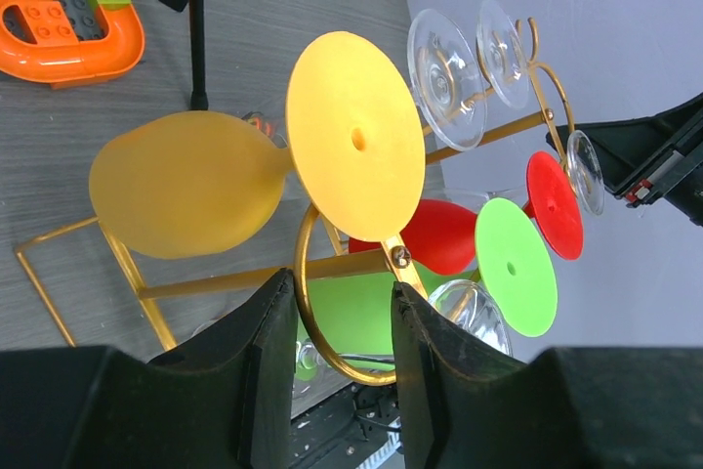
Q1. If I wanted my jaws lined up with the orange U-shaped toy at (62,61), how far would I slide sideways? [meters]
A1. 0.250 meters to the left

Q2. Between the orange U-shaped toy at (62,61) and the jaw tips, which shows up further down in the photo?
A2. The jaw tips

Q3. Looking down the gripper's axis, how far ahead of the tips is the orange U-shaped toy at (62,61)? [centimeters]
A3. About 26.6 centimeters

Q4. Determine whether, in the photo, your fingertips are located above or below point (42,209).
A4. Below

